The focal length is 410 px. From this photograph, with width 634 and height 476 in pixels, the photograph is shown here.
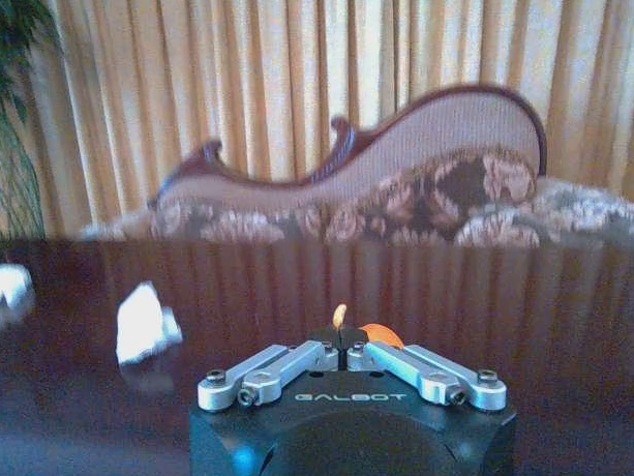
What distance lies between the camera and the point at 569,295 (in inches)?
14.83

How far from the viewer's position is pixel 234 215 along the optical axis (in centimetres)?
160.8

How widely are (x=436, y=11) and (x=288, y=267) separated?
6.587 ft

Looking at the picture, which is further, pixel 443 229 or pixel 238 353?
pixel 443 229

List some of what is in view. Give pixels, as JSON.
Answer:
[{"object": "small orange scrap", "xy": [380, 333]}]

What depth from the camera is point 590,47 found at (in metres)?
1.915

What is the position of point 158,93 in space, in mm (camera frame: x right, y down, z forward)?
(-898, -820, 2297)

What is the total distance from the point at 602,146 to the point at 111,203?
2.771 metres

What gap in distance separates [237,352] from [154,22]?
2.394 metres

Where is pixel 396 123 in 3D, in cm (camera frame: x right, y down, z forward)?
(32.2, -46.2, 164.2)

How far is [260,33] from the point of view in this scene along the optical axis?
211.5cm

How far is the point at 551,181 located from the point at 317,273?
1305mm

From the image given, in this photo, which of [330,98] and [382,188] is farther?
[330,98]

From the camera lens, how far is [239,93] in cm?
221.9

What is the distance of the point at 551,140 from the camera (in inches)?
80.65

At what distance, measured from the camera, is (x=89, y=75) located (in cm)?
231.7

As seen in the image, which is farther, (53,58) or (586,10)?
(53,58)

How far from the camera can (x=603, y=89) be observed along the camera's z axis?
196.1 centimetres
